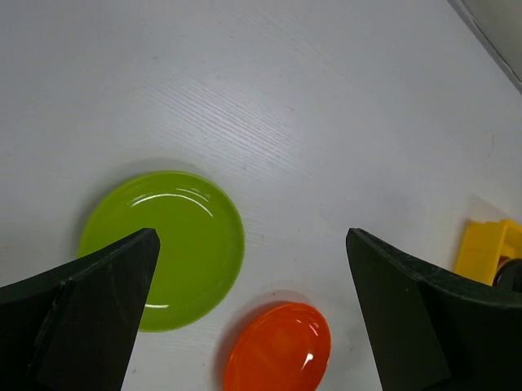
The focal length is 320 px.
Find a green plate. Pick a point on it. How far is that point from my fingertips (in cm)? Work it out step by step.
Where the fingertips would meet: pixel (250, 234), depth ≈ 14.9 cm
Green plate: pixel (194, 219), depth ≈ 30.8 cm
Forward = object depth - fingertip depth = 30.8 - 14.9 = 15.9 cm
Right of the fingertips ≈ -6.0 cm
Down from the fingertips ≈ 0.2 cm
Straight-line distance = √(forward² + right² + down²) = √(15.9² + (-6.0)² + 0.2²) = 17.0 cm
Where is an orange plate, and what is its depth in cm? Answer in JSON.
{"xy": [281, 353], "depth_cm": 38.4}
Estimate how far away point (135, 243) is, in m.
0.125
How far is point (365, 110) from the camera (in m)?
0.415
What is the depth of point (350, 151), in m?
0.410
